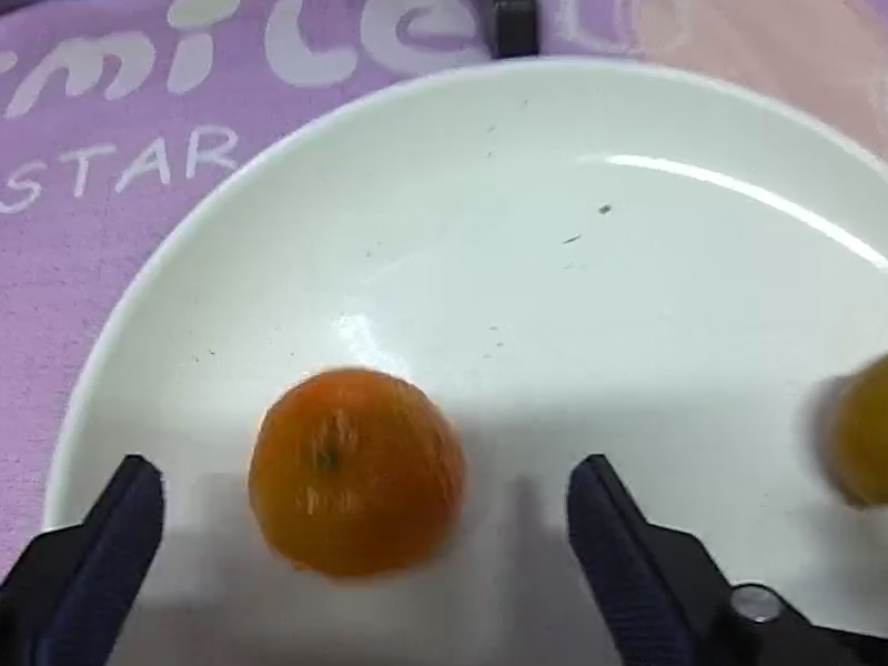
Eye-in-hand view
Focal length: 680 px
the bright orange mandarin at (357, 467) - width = 1.6 in
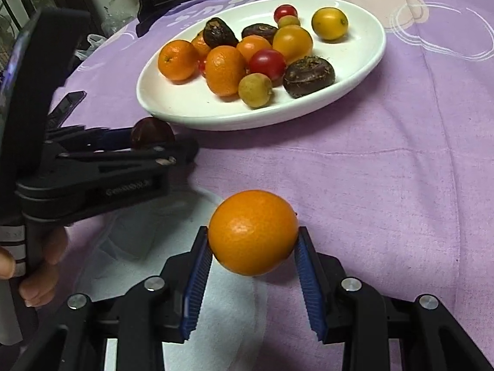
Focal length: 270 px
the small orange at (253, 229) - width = 1.5 in
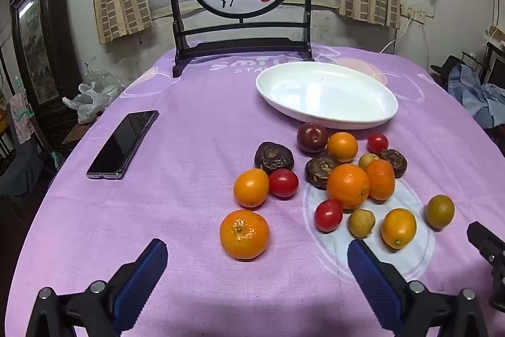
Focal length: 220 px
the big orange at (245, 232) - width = 1.7 in
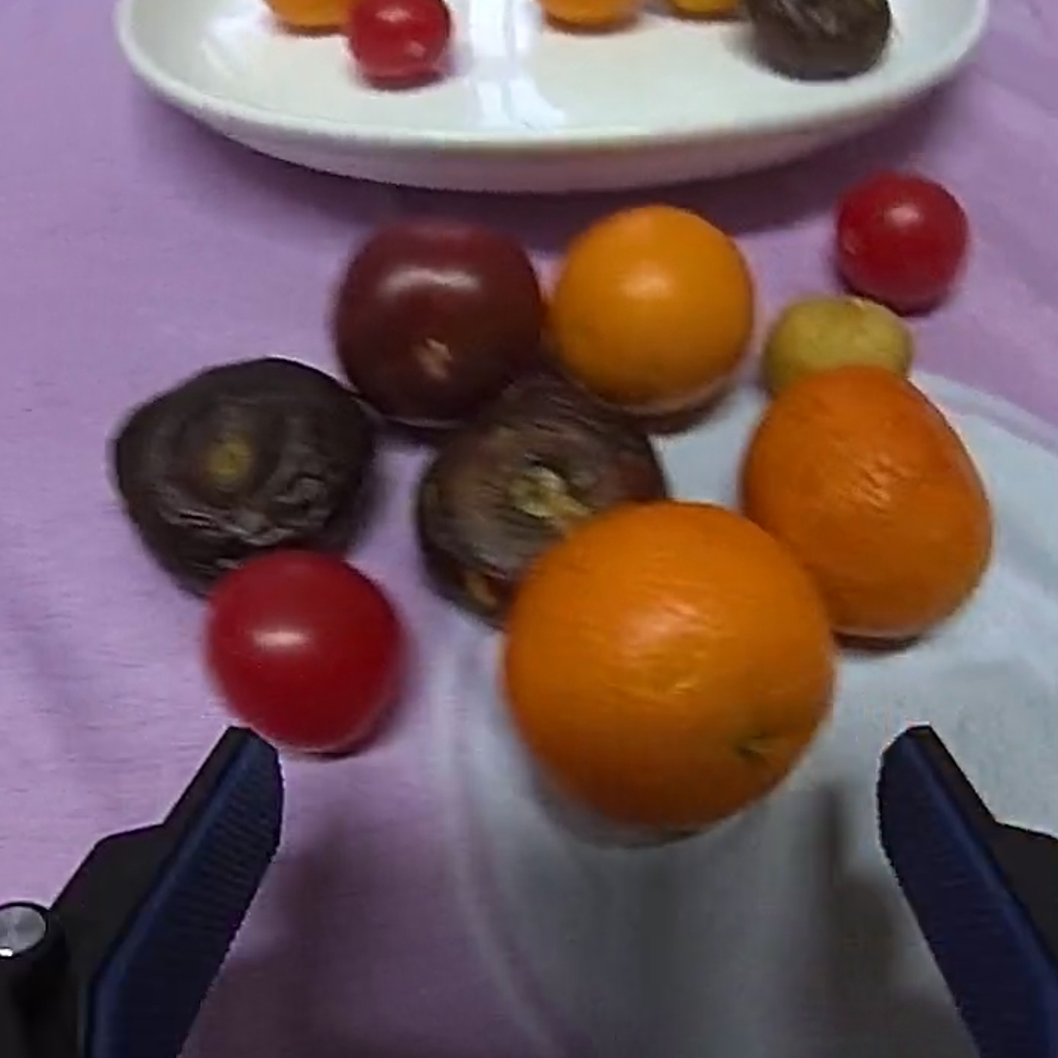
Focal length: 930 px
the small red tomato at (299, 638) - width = 1.2 in
